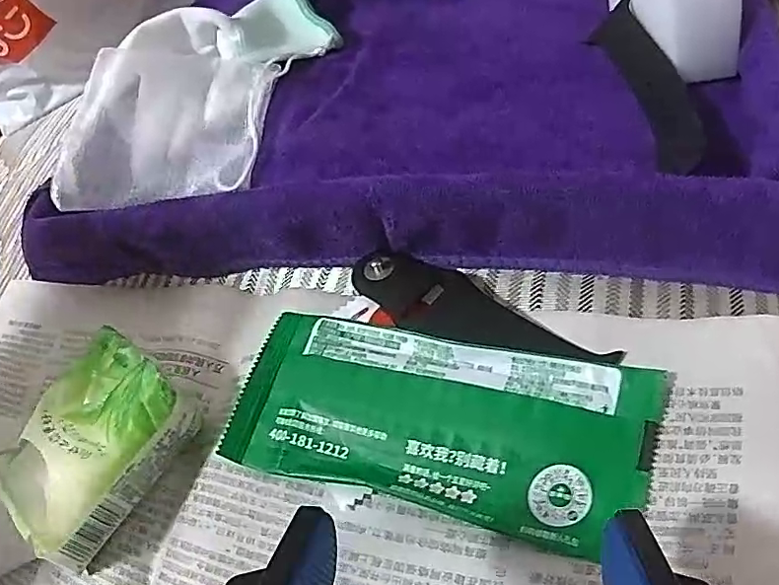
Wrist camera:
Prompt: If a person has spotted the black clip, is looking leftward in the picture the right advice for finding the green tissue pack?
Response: Yes.

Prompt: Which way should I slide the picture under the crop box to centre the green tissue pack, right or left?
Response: Right.

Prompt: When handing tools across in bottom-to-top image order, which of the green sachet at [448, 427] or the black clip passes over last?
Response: The black clip.

